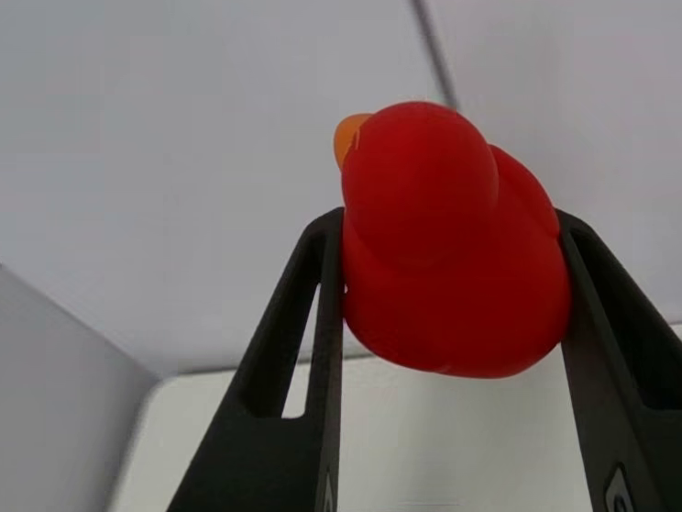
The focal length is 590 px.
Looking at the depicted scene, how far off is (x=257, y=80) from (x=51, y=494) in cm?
39.7

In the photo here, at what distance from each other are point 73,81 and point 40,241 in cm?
17.4

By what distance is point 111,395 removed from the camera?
23.14 inches

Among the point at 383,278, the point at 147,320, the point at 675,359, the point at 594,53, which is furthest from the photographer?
the point at 147,320

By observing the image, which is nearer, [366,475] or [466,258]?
[466,258]

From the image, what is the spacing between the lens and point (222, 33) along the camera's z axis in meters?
0.290

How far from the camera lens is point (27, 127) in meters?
0.362

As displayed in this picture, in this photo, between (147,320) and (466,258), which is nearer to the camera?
(466,258)

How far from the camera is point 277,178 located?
0.368 m

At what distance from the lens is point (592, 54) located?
267mm

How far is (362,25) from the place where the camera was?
0.899 ft

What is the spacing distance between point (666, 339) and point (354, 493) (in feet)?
1.402

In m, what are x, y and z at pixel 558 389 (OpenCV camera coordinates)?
(0.172, 0.106, 0.451)

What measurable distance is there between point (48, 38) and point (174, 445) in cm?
38.4

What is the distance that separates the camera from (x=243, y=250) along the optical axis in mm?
435

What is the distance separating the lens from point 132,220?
42.5 cm

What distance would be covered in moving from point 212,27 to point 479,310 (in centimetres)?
24.0

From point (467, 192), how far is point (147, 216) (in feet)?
1.182

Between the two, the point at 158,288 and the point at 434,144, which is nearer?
the point at 434,144

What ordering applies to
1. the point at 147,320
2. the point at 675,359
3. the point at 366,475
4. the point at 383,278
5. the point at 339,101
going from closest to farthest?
the point at 675,359 < the point at 383,278 < the point at 339,101 < the point at 366,475 < the point at 147,320

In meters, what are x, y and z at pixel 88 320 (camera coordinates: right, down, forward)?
(-0.223, 0.058, 0.555)

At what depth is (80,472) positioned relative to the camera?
54.0cm

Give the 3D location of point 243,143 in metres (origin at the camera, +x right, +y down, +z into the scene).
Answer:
(-0.055, -0.065, 0.349)
